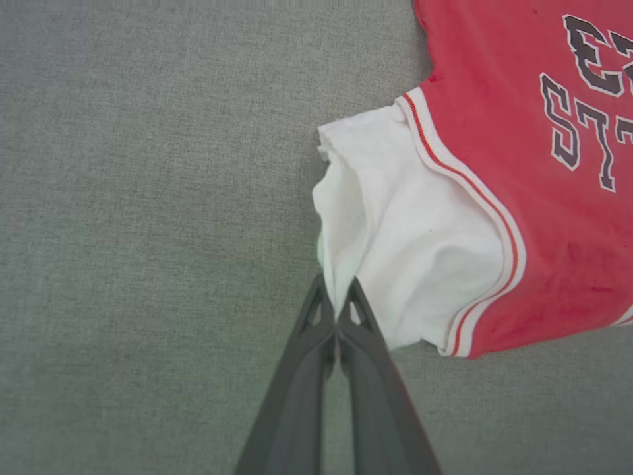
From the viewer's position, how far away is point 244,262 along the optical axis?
15.3 cm

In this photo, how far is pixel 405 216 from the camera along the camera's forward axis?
0.143m

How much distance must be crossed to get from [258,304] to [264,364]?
2.6 cm

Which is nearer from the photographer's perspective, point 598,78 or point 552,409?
point 552,409

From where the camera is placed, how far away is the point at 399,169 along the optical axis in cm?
15.2

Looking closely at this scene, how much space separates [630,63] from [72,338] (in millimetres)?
396

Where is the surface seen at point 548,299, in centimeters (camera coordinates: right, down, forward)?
(11.9, 3.2, 15.6)

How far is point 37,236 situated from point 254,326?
0.341ft

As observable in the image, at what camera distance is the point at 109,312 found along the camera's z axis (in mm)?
145

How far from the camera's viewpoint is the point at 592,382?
17.1cm

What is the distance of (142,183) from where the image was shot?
0.156 metres

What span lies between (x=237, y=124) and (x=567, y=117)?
205mm

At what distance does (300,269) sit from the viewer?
0.155 m

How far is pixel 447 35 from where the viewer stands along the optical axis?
7.51 inches

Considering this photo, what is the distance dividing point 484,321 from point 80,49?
0.821ft

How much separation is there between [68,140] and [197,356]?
0.119 metres

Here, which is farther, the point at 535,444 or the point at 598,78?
the point at 598,78

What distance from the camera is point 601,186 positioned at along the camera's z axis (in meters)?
0.184

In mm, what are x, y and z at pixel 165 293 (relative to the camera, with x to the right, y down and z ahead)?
(-66, 25, 148)

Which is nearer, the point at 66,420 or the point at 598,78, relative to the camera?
the point at 66,420

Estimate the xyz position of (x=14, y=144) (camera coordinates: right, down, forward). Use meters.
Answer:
(-0.142, -0.044, 0.155)
